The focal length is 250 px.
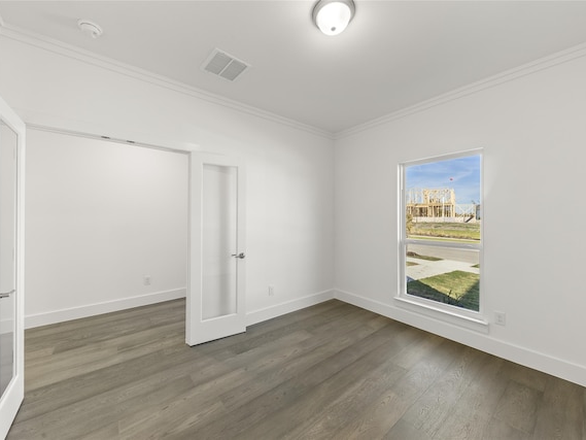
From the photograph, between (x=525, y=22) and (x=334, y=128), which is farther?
(x=334, y=128)

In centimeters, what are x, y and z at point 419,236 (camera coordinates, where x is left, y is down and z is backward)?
(-171, 22, -338)

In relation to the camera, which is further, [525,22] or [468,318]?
[468,318]

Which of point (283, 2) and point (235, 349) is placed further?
point (235, 349)

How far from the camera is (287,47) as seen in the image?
2.17 metres

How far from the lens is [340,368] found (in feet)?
7.85

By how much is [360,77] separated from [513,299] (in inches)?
108

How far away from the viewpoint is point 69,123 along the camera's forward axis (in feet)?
7.07

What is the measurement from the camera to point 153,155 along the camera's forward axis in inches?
164

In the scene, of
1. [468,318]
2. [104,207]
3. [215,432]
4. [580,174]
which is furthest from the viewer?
[104,207]

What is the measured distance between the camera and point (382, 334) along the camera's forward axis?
10.0 ft

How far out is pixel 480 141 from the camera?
2.74 metres

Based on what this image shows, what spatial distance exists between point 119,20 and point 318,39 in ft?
5.04

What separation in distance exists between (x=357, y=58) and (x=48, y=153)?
4.02 metres

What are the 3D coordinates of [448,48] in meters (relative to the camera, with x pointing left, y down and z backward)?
(-1.35, -1.49, -2.18)

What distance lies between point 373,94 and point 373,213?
64.7 inches

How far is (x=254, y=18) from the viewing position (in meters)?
1.85

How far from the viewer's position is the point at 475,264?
113 inches

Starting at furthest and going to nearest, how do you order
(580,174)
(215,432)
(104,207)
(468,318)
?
1. (104,207)
2. (468,318)
3. (580,174)
4. (215,432)

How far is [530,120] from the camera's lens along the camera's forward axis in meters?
2.42

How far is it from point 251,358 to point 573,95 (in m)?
3.84

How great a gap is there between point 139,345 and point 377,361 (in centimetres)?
255

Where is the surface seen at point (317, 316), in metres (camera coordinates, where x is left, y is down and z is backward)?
(-0.35, 1.40, -3.60)
